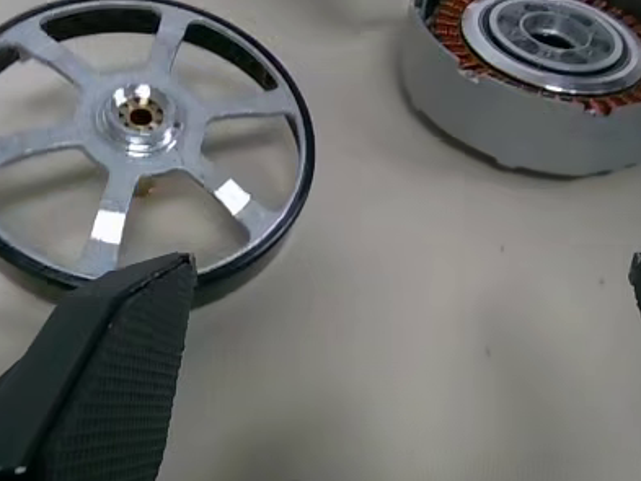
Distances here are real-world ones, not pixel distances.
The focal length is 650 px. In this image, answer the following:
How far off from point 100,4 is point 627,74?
14.9cm

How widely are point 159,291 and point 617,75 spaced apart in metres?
0.154

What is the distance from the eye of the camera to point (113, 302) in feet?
0.249

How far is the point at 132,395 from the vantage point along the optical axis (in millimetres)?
77

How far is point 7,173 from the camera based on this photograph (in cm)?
16.5

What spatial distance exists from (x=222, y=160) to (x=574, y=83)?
102 mm

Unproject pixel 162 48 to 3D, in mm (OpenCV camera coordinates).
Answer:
(-39, -47, 156)

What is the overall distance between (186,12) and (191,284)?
9.3 centimetres

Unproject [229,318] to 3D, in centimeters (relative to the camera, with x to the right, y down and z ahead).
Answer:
(-2.0, 1.7, 14.3)

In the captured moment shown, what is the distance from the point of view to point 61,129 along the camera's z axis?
0.140m

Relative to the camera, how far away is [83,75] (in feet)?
0.484

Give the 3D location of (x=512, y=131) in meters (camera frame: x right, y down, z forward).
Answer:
(0.053, -0.030, 0.172)

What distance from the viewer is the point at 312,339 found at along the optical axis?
141 mm

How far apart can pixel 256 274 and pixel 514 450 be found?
0.069 metres

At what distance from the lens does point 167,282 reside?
91 millimetres

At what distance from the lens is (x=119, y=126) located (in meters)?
0.141

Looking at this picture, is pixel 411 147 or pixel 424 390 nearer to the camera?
pixel 424 390

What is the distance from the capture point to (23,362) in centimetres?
6.8

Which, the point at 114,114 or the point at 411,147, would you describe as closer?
the point at 114,114
